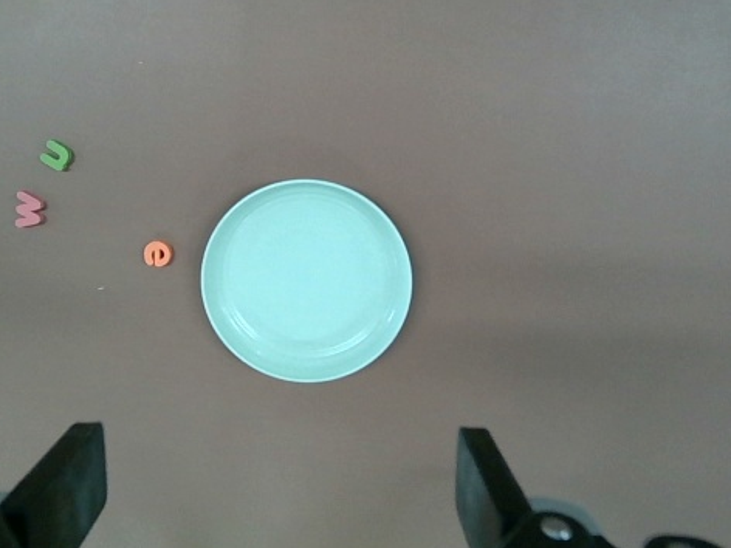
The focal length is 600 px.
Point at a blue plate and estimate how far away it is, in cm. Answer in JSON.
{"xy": [307, 267], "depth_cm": 58.1}
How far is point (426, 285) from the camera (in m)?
0.585
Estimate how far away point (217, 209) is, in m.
0.577
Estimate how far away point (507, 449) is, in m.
0.615
